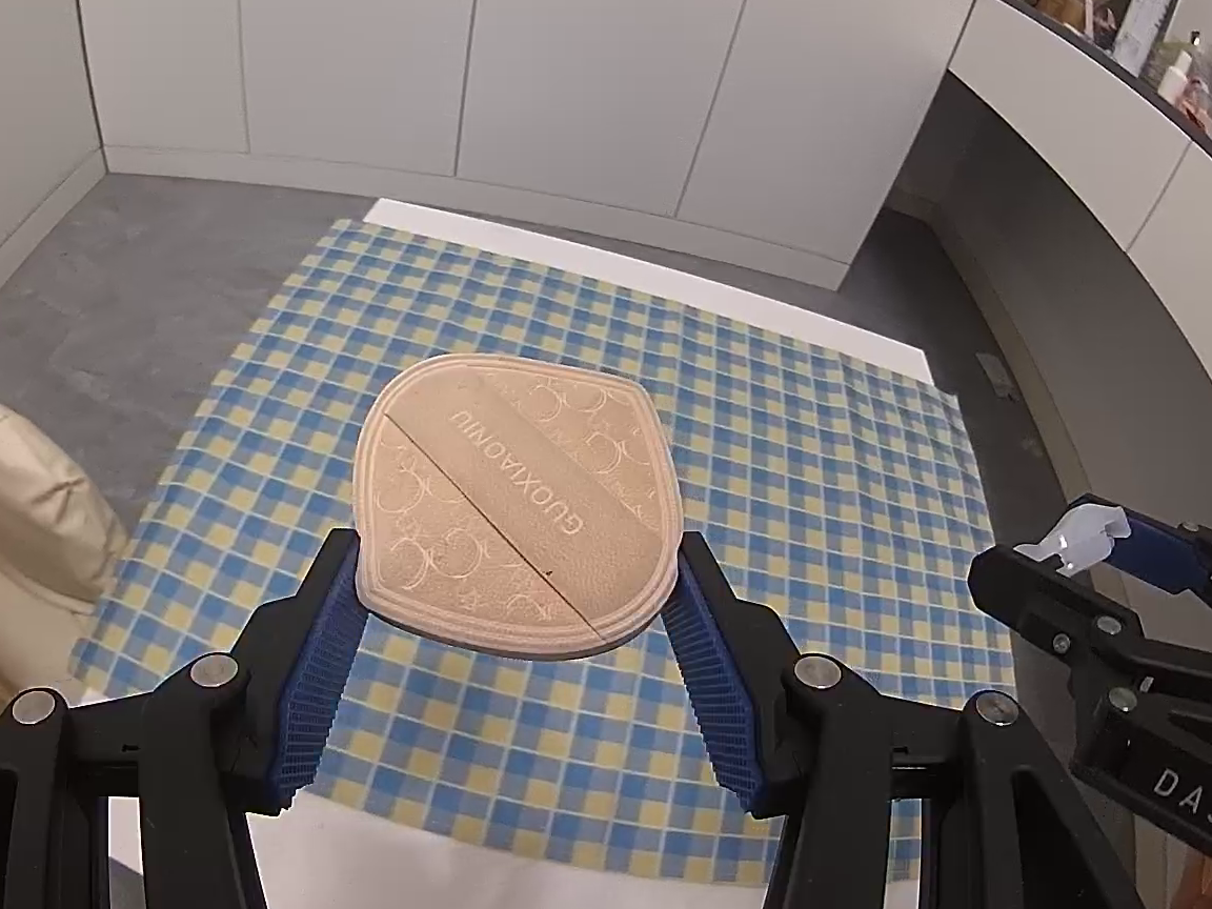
- How far should the jaws open to grab the round beige compact case? I need it in m. Return JSON.
- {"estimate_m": 0.062}
